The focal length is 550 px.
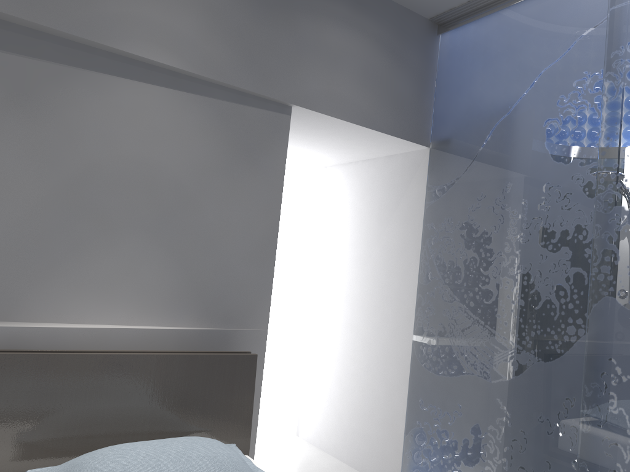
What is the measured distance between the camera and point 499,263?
2693 millimetres

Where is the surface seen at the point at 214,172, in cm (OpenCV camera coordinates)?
(-45, -29, 246)

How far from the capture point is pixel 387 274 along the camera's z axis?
3396 mm

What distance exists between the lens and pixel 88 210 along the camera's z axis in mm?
2167

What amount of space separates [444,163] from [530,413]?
1383 millimetres

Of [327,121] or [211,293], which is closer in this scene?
[211,293]

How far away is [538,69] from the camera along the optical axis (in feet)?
8.67

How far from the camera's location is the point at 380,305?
3411 mm

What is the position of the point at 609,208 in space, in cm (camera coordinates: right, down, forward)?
(121, -12, 225)

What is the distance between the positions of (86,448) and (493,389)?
181 centimetres

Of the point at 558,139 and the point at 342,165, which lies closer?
the point at 558,139

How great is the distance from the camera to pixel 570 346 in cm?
234

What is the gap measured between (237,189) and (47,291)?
2.97 feet

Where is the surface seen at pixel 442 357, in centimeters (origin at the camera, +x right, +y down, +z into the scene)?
(68, 65, 292)

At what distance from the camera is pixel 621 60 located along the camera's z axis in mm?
2285

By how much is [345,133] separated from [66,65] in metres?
1.51

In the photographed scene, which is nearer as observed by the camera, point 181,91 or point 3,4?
point 3,4

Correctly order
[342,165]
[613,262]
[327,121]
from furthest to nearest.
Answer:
[342,165], [327,121], [613,262]

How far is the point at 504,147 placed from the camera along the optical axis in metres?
2.75

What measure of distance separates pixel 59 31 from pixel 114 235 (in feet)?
2.62

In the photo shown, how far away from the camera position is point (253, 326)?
258cm

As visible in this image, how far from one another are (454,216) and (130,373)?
1832mm

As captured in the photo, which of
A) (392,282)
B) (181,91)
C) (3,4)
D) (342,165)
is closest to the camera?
(3,4)
